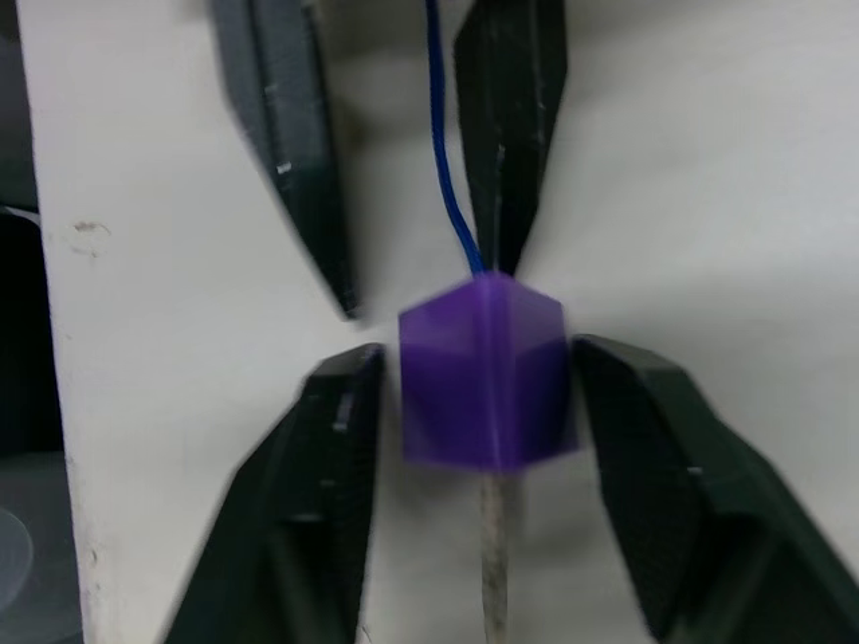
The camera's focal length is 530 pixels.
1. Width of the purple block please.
2.9 cm
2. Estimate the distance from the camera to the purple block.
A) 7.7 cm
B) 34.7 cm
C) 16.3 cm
A
